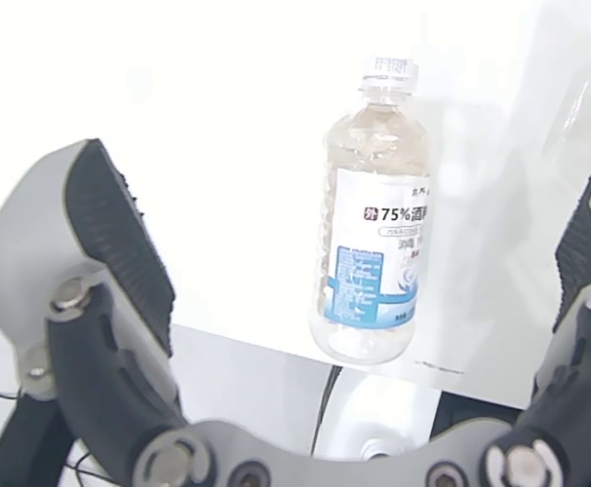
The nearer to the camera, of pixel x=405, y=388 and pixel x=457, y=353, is pixel x=457, y=353.
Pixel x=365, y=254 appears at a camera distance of 26.1 centimeters.
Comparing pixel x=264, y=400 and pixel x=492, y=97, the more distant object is pixel x=264, y=400.
